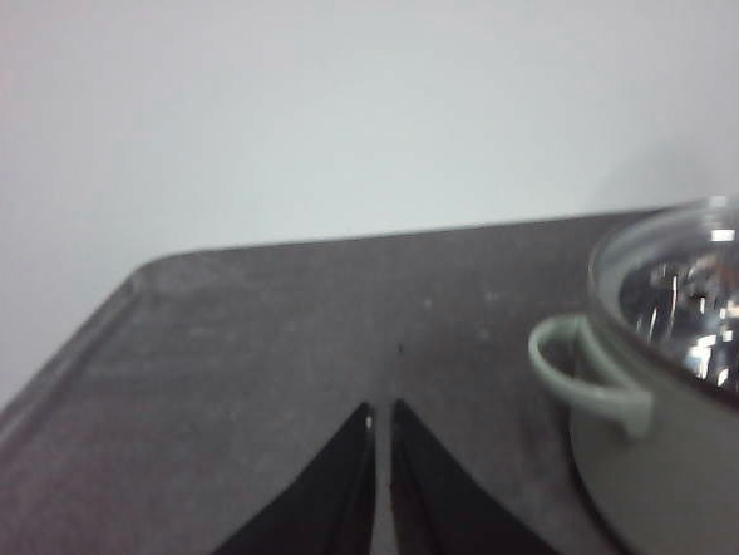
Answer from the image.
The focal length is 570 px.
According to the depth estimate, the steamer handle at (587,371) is 28.6 centimetres from the camera.
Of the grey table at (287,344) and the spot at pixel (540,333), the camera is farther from the grey table at (287,344).
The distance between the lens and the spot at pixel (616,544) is 32.0 centimetres.
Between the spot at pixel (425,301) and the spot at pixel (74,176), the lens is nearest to the spot at pixel (425,301).
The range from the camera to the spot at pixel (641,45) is 67.7 centimetres.
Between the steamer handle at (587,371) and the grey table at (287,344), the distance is 33.3 centimetres.
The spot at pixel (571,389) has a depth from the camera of 25.3 centimetres.
